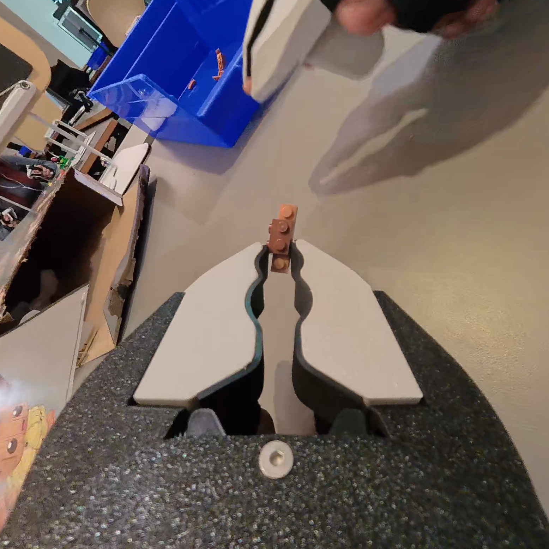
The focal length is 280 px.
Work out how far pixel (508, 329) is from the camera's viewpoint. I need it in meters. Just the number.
0.112
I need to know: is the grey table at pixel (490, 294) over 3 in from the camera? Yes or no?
yes
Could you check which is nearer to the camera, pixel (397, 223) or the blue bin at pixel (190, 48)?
pixel (397, 223)
